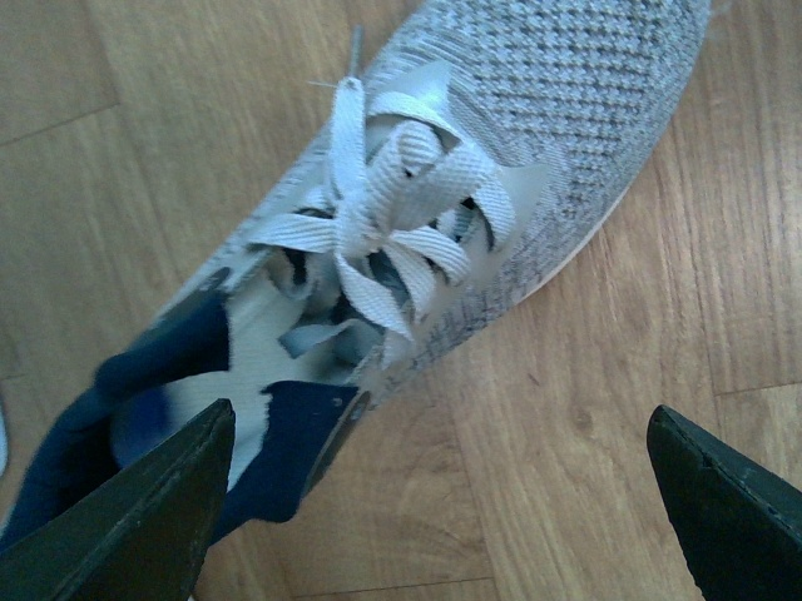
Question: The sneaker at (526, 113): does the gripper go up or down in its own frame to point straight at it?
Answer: up

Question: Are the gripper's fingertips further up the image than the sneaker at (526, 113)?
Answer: no

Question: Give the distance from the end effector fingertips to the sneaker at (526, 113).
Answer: 8.2 cm

